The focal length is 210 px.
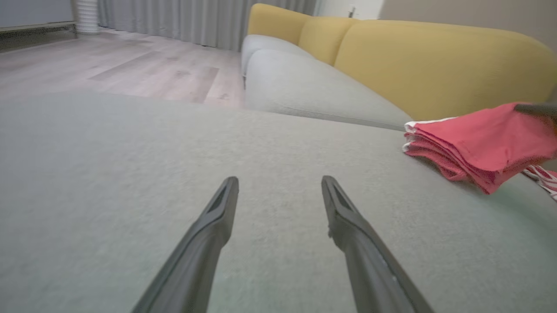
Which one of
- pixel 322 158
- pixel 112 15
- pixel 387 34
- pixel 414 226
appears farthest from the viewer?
pixel 112 15

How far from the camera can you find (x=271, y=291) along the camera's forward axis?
139mm

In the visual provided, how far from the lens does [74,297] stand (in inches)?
4.46

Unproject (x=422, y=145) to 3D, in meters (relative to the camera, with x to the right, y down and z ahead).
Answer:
(0.222, -0.031, 0.324)

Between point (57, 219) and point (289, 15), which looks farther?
point (289, 15)

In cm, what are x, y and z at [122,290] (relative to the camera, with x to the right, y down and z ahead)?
(-9.2, 7.4, 12.2)

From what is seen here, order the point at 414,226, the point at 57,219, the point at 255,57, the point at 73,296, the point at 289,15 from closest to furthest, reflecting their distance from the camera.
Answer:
the point at 73,296, the point at 57,219, the point at 414,226, the point at 255,57, the point at 289,15

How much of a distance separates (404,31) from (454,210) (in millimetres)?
1014

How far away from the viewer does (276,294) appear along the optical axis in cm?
13.8

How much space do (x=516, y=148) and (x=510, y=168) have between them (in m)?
0.028

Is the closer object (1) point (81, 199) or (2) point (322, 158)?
(1) point (81, 199)

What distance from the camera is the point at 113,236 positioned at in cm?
14.4

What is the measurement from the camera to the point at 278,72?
820mm

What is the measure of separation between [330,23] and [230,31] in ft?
6.541

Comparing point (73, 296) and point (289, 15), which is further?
point (289, 15)

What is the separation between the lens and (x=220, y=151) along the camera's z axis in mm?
246

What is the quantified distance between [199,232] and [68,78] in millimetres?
1796

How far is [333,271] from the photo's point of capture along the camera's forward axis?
0.158 m

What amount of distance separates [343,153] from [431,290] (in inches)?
7.16

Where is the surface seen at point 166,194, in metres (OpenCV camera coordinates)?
(-0.096, 0.024, 0.181)

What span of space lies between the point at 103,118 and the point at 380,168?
0.367 m

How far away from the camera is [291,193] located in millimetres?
212

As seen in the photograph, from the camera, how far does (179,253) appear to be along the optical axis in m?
0.065
